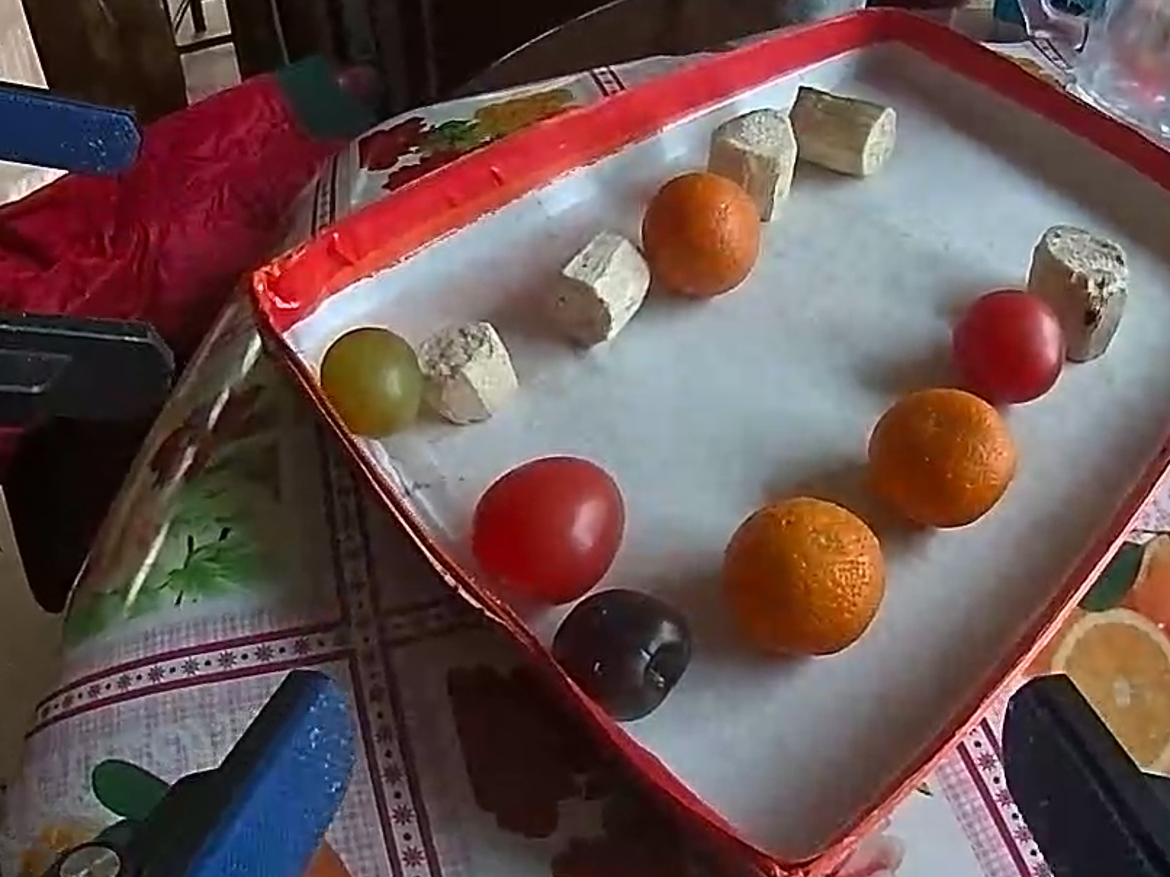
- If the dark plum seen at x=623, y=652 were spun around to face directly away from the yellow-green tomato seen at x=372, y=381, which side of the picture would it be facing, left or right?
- right
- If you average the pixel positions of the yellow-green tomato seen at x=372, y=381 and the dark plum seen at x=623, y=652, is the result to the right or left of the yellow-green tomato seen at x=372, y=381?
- right
